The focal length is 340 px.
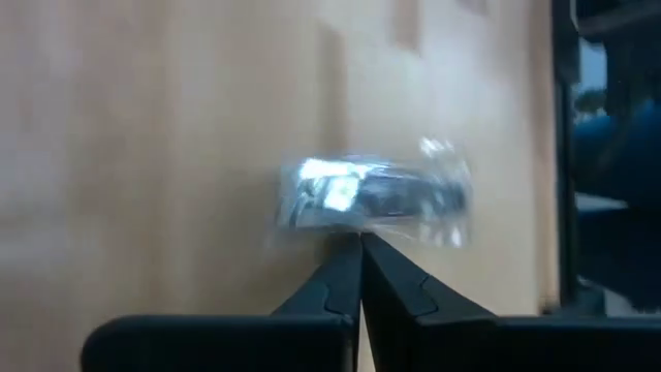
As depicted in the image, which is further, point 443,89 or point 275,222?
point 443,89

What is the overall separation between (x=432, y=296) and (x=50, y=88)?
89 millimetres

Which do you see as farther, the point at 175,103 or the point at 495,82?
the point at 495,82

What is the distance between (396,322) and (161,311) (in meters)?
0.06

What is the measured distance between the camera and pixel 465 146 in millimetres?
139

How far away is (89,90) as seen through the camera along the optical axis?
0.237 feet

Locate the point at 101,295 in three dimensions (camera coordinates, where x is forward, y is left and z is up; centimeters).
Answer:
(7.4, 5.1, -2.3)

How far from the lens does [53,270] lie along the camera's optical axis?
0.07m

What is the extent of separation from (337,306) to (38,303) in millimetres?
62

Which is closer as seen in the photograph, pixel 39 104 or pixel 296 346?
pixel 296 346

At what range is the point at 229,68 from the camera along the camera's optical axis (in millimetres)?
88

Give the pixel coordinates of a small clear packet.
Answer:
(373, 196)

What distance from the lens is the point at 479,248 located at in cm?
14.6

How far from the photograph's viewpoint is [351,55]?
4.29 inches

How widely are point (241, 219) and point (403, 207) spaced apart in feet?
0.18

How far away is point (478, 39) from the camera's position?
5.63 inches

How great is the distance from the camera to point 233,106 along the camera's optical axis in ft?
0.29

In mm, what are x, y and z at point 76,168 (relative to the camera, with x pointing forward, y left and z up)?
(71, 55, 4)
